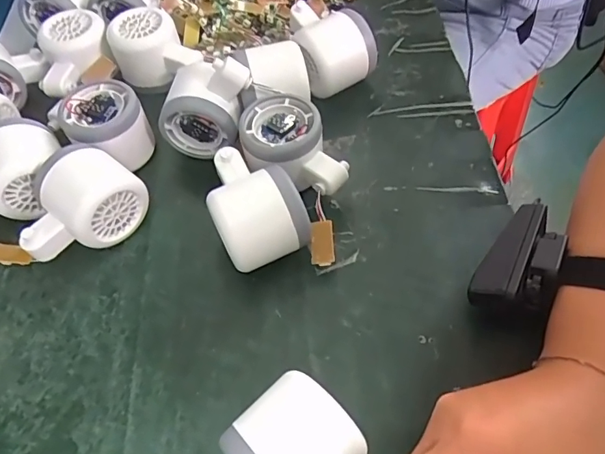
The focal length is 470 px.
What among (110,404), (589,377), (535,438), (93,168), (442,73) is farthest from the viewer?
(442,73)

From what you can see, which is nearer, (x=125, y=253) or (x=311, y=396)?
(x=311, y=396)

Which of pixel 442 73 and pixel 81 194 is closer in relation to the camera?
pixel 81 194

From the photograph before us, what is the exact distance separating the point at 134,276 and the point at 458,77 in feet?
1.03

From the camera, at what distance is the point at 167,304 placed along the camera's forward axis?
0.32 m

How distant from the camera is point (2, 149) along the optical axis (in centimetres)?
32.9

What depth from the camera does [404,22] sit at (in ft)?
1.53

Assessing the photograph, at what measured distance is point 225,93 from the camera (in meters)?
0.35

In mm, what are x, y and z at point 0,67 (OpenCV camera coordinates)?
(-250, -131, 390)

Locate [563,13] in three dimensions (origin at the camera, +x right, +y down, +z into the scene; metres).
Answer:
(0.386, -0.315, 0.698)

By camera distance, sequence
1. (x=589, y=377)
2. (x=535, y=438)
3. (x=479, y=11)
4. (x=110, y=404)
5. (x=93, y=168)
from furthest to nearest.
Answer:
(x=479, y=11) > (x=93, y=168) > (x=110, y=404) > (x=589, y=377) > (x=535, y=438)

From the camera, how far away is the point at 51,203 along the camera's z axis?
318mm

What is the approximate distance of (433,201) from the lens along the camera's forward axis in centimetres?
35.2

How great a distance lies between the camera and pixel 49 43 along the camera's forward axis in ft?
1.32

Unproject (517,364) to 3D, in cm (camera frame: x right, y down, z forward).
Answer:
(13.1, 8.4, 28.7)

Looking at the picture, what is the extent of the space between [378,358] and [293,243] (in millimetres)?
89

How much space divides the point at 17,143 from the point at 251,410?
25.1 centimetres

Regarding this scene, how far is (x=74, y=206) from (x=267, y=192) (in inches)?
5.05

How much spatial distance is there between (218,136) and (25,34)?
24.8cm

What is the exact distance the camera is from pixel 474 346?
0.29 m

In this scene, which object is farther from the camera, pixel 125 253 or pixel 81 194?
pixel 125 253

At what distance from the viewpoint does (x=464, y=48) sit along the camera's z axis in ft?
2.28

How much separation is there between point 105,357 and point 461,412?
0.22m
